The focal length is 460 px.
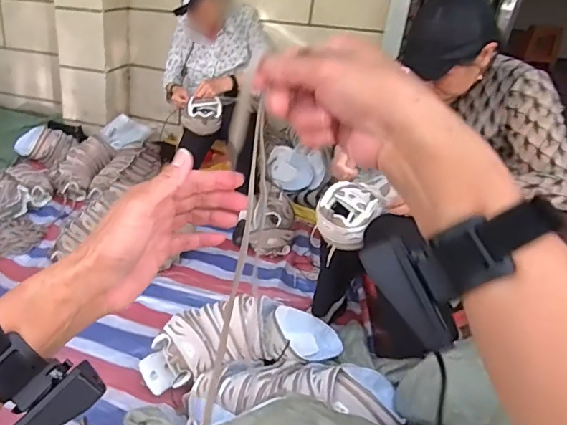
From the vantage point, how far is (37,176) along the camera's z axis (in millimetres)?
1814

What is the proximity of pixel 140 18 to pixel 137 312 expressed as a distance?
5.416ft

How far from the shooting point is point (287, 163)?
207.7 centimetres

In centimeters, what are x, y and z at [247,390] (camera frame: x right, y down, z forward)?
(-8.7, 39.4, 105.3)

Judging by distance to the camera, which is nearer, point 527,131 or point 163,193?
point 163,193

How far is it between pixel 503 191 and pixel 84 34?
7.528ft

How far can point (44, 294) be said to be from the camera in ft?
0.928

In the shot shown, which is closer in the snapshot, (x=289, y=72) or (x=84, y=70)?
(x=289, y=72)

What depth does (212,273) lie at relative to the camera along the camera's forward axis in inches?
64.26

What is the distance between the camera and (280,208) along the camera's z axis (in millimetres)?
1728

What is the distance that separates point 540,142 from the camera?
1.045 metres

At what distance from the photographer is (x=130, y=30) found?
230.5cm

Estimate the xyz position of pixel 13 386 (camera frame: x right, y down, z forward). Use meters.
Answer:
(-0.177, 0.114, 0.282)

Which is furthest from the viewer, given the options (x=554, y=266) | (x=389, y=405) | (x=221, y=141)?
(x=221, y=141)

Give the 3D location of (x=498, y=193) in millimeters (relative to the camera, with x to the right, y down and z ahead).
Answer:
(111, -11, 270)

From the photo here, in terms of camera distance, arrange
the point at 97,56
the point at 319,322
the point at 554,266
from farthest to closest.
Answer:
1. the point at 97,56
2. the point at 319,322
3. the point at 554,266

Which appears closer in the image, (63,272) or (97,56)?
(63,272)

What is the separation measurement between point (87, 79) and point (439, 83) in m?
1.831

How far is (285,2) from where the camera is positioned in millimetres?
2028

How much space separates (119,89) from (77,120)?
0.293m

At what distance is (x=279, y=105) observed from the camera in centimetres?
32.1

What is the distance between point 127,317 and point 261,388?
0.571 meters

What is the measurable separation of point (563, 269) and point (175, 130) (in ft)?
6.821
